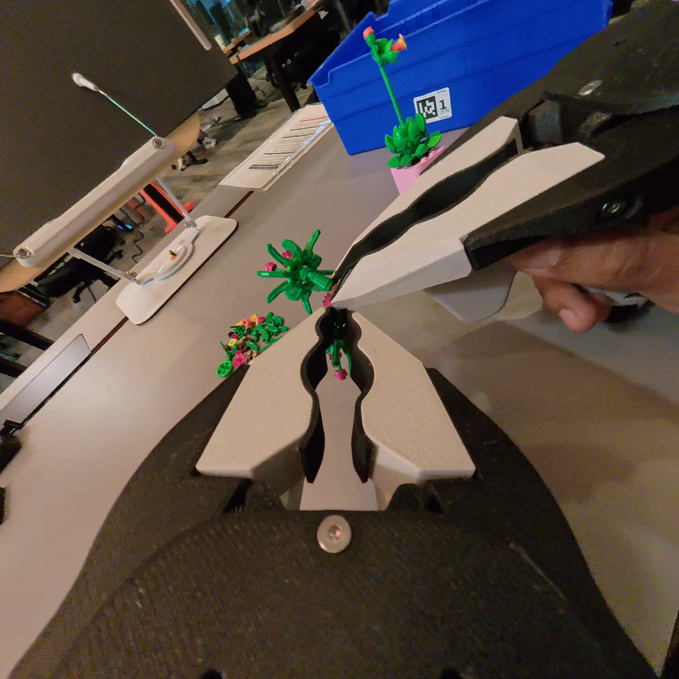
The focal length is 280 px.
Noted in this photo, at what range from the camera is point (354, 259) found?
0.457ft

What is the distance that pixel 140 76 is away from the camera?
0.324 meters

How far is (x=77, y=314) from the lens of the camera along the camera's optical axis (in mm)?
2576

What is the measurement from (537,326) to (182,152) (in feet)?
1.434

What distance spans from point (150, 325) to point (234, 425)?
0.412 metres

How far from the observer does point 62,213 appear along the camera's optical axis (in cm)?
32.2

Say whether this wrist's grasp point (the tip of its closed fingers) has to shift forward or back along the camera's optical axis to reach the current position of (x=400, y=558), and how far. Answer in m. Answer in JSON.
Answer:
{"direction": "back", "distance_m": 0.105}

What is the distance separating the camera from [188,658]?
3.8 centimetres

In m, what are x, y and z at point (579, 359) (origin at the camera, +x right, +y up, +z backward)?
(0.137, -0.012, -0.163)

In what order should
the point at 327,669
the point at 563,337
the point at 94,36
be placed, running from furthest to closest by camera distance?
the point at 94,36 > the point at 563,337 > the point at 327,669

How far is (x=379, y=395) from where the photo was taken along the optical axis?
0.084 meters

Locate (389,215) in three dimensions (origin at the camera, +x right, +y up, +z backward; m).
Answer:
(0.023, 0.057, -0.131)

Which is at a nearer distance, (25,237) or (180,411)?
(180,411)

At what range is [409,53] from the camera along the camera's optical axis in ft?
0.975

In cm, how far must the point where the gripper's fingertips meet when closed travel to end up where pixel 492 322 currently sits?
11.4

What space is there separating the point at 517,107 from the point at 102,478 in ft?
1.349

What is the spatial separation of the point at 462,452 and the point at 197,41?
50.7 centimetres

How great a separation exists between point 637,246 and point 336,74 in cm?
39.0

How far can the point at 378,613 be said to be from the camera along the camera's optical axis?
0.136ft

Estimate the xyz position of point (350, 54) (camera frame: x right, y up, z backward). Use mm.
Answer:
(16, 411, -411)

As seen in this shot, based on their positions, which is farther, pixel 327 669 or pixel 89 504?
pixel 89 504

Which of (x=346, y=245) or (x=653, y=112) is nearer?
(x=653, y=112)

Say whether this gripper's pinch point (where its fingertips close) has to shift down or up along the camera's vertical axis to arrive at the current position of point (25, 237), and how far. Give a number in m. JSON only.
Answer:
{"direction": "up", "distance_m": 0.098}

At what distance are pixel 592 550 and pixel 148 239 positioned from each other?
367.5 cm

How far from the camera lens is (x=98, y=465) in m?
0.288

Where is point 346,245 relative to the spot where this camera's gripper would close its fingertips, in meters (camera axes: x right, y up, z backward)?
(0.008, 0.089, -0.162)

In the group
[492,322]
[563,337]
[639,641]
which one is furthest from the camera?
[492,322]
